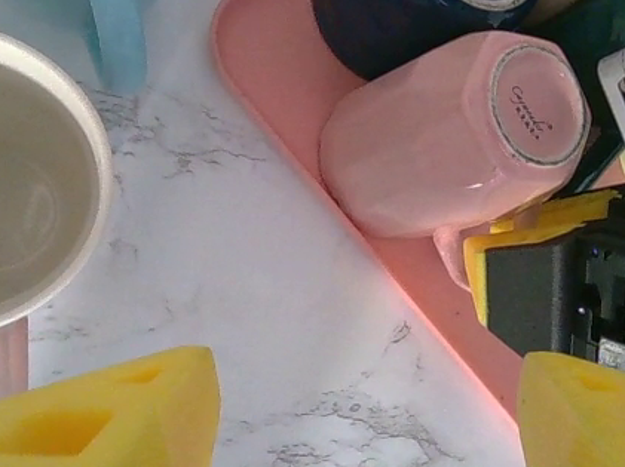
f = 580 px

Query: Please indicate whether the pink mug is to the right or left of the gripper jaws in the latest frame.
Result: Right
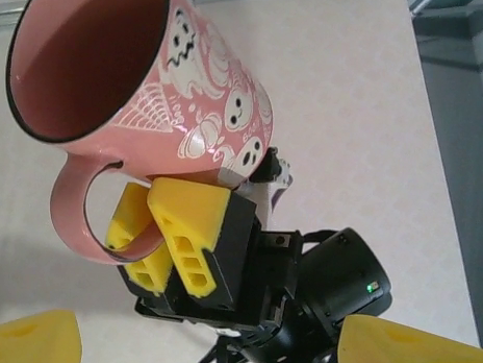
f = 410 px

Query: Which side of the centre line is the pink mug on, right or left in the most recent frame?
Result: Left
